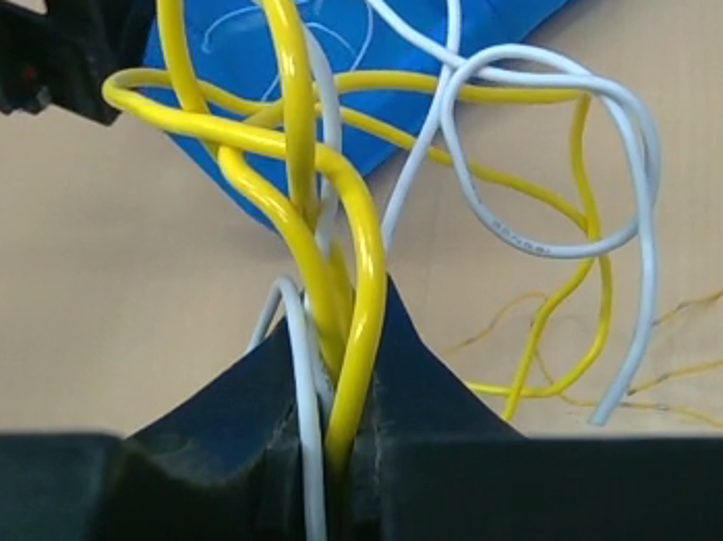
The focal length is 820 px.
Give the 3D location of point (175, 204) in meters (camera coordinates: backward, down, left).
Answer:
(-0.508, -0.042, 0.115)

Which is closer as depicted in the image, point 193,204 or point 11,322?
point 193,204

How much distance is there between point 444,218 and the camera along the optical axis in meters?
0.403

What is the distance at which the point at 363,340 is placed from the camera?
100mm

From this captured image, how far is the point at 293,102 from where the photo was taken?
97 millimetres

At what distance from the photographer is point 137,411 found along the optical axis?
0.464 meters

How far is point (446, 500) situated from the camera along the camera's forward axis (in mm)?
33

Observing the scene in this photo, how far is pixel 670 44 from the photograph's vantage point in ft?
1.218

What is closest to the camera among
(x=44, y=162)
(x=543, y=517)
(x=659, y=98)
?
(x=543, y=517)

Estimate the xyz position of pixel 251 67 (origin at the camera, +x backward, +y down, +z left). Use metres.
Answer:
(-0.519, -0.131, 0.071)

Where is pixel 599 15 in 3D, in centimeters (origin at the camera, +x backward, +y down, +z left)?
(-39.6, -12.7, -11.9)

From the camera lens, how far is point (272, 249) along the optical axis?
454 millimetres

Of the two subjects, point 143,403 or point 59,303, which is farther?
point 59,303

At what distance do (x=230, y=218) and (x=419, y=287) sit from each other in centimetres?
13.8

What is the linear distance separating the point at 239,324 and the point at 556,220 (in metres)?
0.179

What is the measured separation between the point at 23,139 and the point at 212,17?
0.631ft

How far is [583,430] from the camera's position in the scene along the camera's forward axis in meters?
0.336

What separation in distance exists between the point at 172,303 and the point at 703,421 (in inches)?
11.53

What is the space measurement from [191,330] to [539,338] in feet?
0.661

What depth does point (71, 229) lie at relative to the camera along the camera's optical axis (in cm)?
55.2

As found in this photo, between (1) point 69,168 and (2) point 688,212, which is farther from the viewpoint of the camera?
(1) point 69,168

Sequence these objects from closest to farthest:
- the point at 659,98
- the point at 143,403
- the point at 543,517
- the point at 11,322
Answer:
the point at 543,517 < the point at 659,98 < the point at 143,403 < the point at 11,322

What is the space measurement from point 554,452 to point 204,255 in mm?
456
